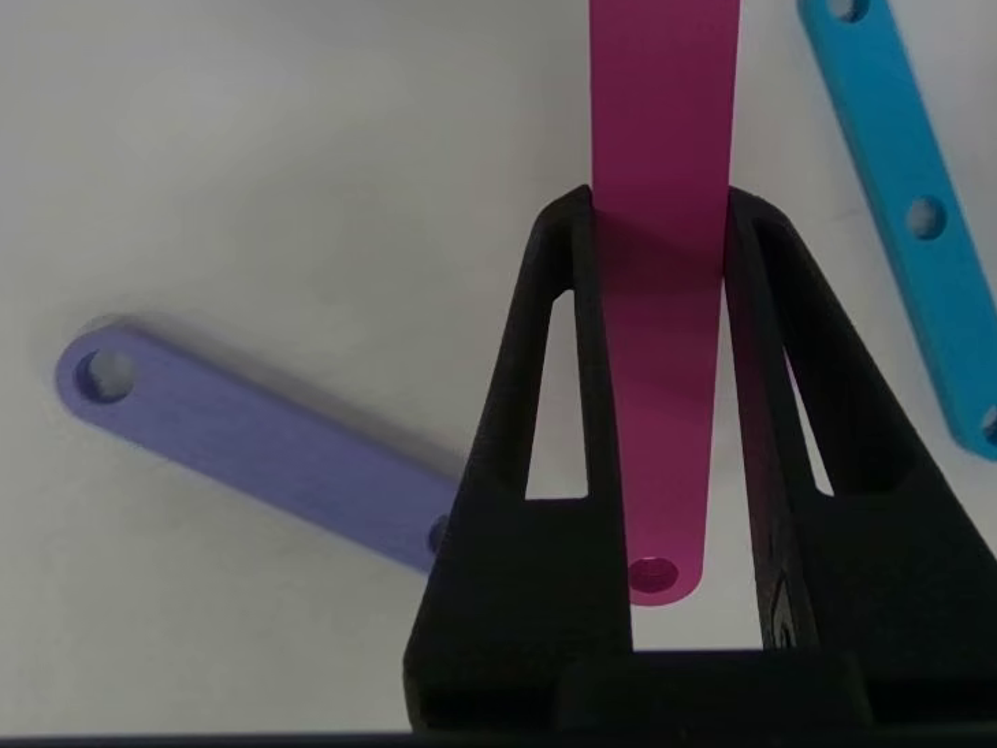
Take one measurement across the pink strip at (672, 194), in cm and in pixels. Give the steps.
Physical size: about 1.8 cm
Endpoints: (592, 194), (728, 194)
Size in pixels = 728 - 592 = 136 px
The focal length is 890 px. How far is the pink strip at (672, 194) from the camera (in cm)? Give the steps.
Distance = focal length * physical size / size in pixels = 890 * 1.8 / 136 = 11.8 cm
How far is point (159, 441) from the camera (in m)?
0.16
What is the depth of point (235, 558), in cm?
17.2
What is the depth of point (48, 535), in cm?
16.5
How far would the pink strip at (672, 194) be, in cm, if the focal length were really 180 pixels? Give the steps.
Distance = focal length * physical size / size in pixels = 180 * 1.8 / 136 = 2.4 cm
